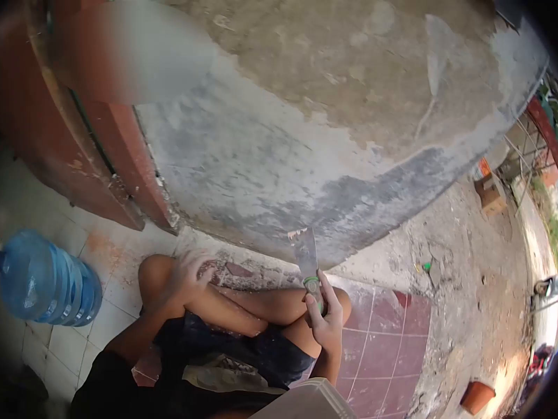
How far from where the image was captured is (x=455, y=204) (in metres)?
1.230

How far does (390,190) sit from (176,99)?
0.379 metres

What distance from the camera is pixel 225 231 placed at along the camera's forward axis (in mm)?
670

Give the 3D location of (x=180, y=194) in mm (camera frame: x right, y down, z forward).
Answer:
(-269, -43, 546)

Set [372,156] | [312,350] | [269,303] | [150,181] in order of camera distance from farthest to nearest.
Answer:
[269,303]
[312,350]
[150,181]
[372,156]

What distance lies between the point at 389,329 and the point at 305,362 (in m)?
0.470

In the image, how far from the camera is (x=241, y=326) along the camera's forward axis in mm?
563

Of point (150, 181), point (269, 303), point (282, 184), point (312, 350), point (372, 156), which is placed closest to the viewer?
point (372, 156)

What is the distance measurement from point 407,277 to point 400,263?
0.277ft

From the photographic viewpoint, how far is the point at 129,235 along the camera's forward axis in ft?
2.230

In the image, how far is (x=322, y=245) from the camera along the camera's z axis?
0.568 meters

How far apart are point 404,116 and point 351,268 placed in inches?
29.45

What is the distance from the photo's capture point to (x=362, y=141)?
0.876 feet

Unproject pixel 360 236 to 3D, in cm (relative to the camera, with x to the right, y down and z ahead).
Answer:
(19.3, 6.3, 47.6)

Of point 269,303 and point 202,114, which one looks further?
point 269,303

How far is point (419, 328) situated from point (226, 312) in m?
0.882

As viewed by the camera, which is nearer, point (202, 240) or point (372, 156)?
point (372, 156)

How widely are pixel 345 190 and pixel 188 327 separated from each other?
50.4 centimetres

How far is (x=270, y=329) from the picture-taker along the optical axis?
1.909ft

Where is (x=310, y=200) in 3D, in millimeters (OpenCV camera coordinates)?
(61, -17, 419)

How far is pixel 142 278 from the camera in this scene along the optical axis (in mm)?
461

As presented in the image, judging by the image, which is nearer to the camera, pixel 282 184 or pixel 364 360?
pixel 282 184

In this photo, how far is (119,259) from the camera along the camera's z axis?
616 mm
